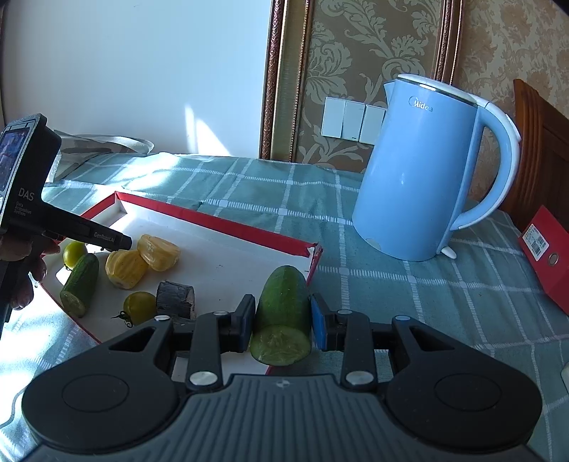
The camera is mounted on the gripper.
Operator: From the camera, how far is the teal checked woven tablecloth at <408, 291> (centimetres)?
Robot: 29.3 cm
Operator: From the camera, how far is the greenish tomato at <73, 253> (centimetres)?
Robot: 24.5 cm
Operator: From the camera, how far is the glossy pale-blue plastic kettle at <426, 171> (centimetres)?
Robot: 27.8 cm
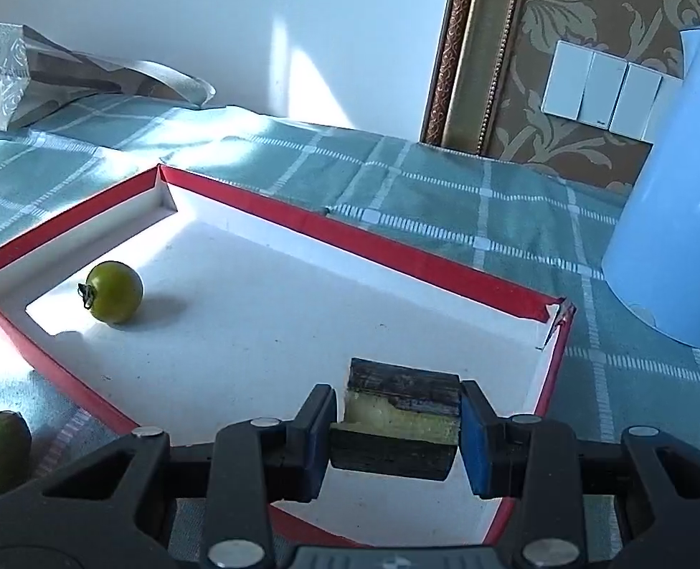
Operator: From the camera, how far is the surface at <467, 405> (centimetres)?
Robot: 12.1 cm
Operator: From the camera, how far is the surface at <411, 443> (centimetres)?
Robot: 13.0 cm
Operator: From the camera, how far is the surface at <259, 344> (centimetres)?
Robot: 29.9 cm
